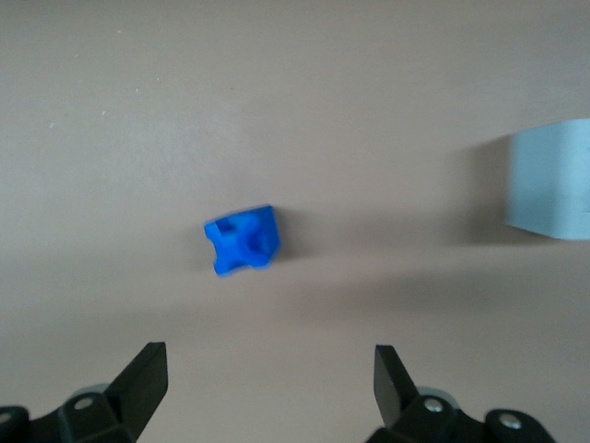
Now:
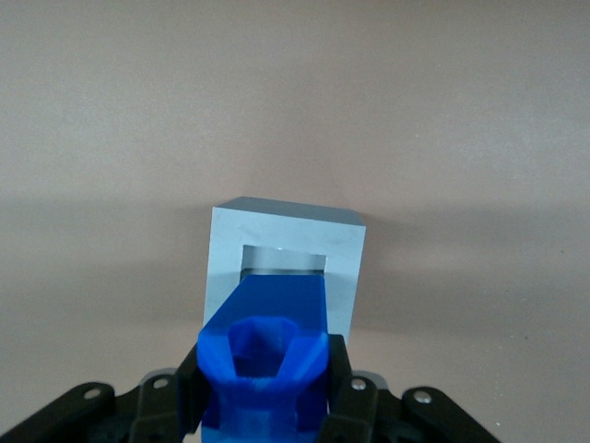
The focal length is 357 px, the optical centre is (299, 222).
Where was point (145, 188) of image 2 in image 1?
[430, 137]
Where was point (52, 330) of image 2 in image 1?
[350, 273]
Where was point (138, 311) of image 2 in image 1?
[427, 245]
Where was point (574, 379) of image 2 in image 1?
out of view
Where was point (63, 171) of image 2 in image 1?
[358, 133]
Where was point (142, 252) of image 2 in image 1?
[429, 192]
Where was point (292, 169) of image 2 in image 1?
[558, 102]
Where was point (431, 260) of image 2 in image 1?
out of view
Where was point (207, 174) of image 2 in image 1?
[484, 117]
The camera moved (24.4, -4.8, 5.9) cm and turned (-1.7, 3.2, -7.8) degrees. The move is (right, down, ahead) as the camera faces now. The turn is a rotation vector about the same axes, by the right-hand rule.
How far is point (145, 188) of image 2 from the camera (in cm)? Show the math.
In image 1: (430, 137)
Lens distortion: small
Corrected for the turn = (430, 137) rotated by (1.7, -3.2, 7.8) degrees = (419, 145)
Shift in x = 419 - 145 = 274 px
Pixels from centre = 419 - 299 = 120 px
Depth = (focal length * move right - pixels from centre * move ahead) / shift = (357 * 24.4 - 120 * 5.9) / 274 = (8710.8 - 708) / 274 = 8002.8 / 274 = 29.2 cm
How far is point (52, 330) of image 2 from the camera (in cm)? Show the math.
In image 1: (350, 273)
Lens distortion: small
Corrected for the turn = (350, 273) rotated by (1.7, -3.2, 7.8) degrees = (323, 267)
Shift in x = 323 - 52 = 271 px
Pixels from centre = 323 - 299 = 24 px
Depth = (focal length * move right - pixels from centre * move ahead) / shift = (357 * 24.4 - 24 * 5.9) / 271 = (8710.8 - 141.6) / 271 = 8569.2 / 271 = 31.6 cm
